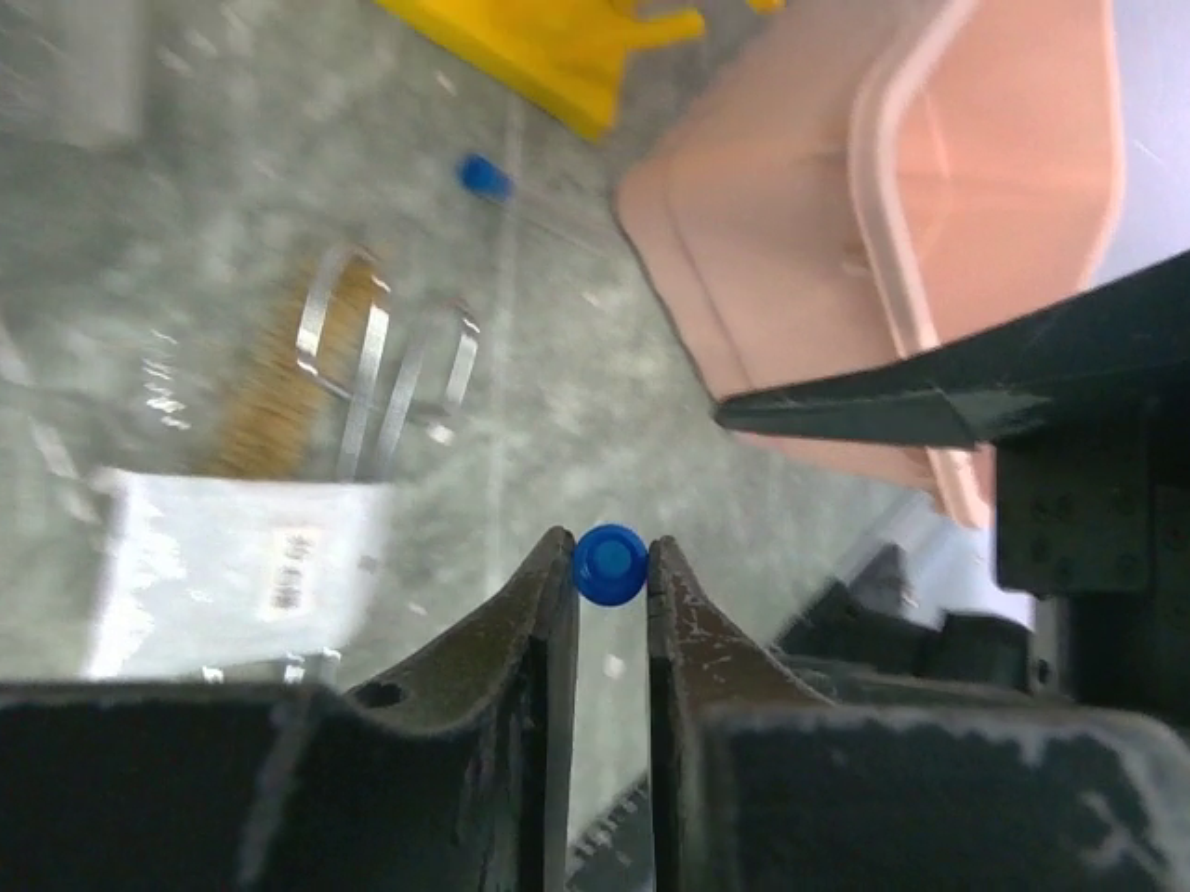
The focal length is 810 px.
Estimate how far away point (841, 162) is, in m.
0.271
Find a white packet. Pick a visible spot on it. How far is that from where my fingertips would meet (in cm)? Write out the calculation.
Where the fingertips would meet: pixel (617, 545), depth ≈ 14.9 cm
White packet: pixel (238, 580), depth ≈ 23.5 cm
Ahead = object depth - fingertip depth = 23.5 - 14.9 = 8.6 cm
Right of the fingertips ≈ -11.5 cm
Down from the fingertips ≈ 2.1 cm
Total distance = √(ahead² + right² + down²) = √(8.6² + (-11.5)² + 2.1²) = 14.5 cm
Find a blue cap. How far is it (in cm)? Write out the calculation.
Location: (610, 552)
Opposite edges: (609, 524), (609, 606)
Apparent size = 606 - 524 = 82 px
Actual size ≈ 1.4 cm
Depth = focal length · actual size / apparent size = 810 · 1.4 / 82 = 13.8 cm
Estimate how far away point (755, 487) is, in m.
0.485
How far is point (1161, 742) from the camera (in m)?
0.033
